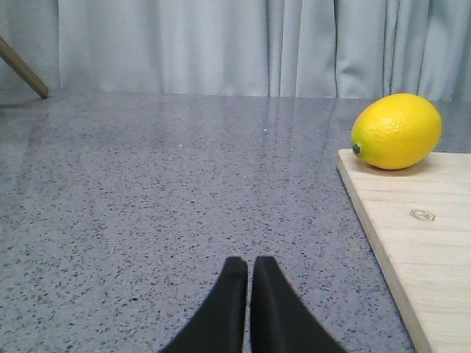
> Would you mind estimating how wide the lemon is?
3.1 in
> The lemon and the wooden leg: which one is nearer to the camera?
the lemon
